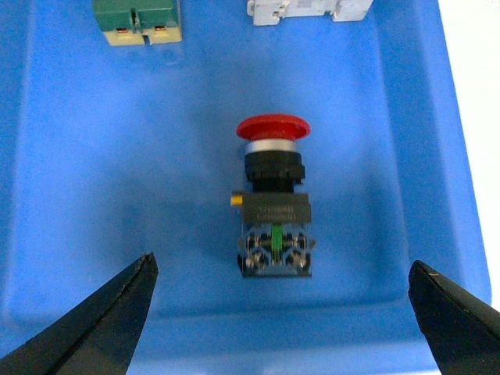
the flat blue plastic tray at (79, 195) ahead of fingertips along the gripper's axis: 0.075m
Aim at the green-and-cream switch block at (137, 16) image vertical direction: up
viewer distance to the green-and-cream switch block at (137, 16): 0.168m
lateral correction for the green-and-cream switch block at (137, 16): left
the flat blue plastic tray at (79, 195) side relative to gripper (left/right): left
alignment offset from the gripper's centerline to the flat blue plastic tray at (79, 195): left: 0.106m; down: 0.021m
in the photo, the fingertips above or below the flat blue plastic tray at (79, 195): below
